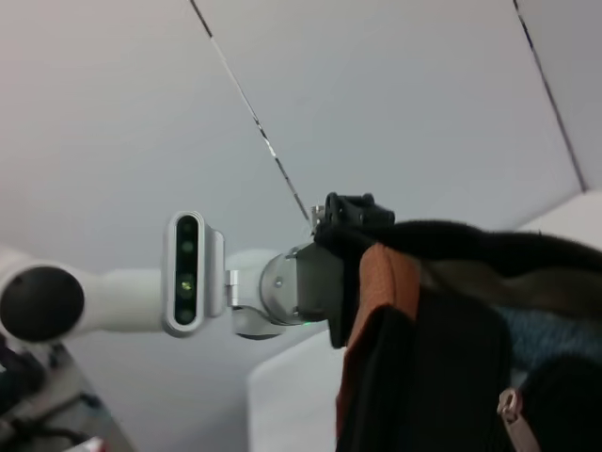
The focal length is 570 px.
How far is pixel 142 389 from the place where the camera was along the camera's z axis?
2.829 feet

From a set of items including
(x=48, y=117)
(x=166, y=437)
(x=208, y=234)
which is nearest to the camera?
(x=208, y=234)

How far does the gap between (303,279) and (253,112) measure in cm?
48.2

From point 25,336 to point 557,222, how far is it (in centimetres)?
71.3

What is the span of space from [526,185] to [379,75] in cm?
29.0

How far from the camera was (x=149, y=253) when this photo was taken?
82.0cm

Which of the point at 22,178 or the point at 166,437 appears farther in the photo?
the point at 166,437

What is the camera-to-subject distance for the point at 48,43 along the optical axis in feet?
2.437

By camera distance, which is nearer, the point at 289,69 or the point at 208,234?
the point at 208,234

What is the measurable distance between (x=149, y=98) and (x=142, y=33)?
0.273ft

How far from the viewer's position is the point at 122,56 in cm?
76.0

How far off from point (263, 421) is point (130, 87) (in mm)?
472

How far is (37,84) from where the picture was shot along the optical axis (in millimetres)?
750

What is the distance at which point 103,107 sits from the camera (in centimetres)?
76.9

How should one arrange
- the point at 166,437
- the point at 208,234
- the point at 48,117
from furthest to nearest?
the point at 166,437
the point at 48,117
the point at 208,234

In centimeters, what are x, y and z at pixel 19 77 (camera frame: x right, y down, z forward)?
(-37.3, -19.4, 74.5)

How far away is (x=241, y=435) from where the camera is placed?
90.5 centimetres

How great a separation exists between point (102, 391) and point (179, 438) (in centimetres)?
14.0

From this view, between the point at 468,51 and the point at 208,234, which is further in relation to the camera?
the point at 468,51

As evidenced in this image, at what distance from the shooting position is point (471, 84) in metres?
0.842

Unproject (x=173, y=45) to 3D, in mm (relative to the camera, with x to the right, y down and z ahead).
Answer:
(-179, -243, 767)

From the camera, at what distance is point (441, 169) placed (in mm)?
864

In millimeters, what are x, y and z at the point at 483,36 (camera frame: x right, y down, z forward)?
(255, -276, 830)
